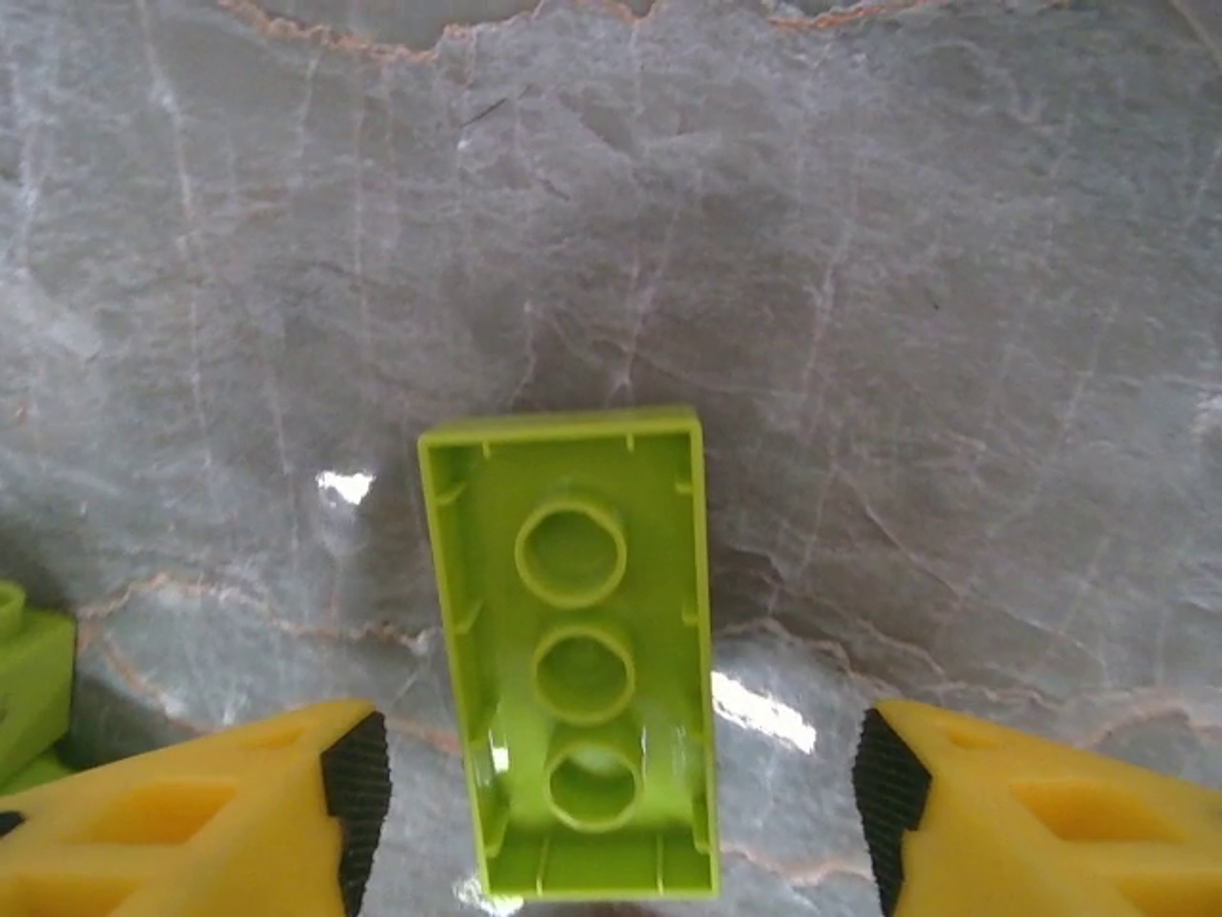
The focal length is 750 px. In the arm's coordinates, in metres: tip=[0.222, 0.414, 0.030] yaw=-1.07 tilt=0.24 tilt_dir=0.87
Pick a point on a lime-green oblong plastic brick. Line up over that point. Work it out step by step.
Lime-green oblong plastic brick: pixel (583, 669)
Spot straight below the gripper: (622, 728)
Error right in the picture ≈ -0.005 m
Error up in the picture ≈ 0.007 m
Picture right, in the arm's axes = (cos(yaw), sin(yaw)) = (cos(-1.07), sin(-1.07)) = (0.480, -0.877)
Picture up, in the arm's axes = (-sin(yaw), cos(yaw)) = (0.877, 0.480)
Move = error right × picture right + error up × picture up = -0.005 × (0.480, -0.877) + 0.007 × (0.877, 0.480) = (0.004, 0.008) m
Goal = tip + move = (0.222, 0.414) + (0.004, 0.008) = (0.226, 0.422) m
Distance to move = √(0.004² + 0.008²) = 0.009 m
Lined up before moving (within 0.02 m)? 0.009 < 0.02, so yes
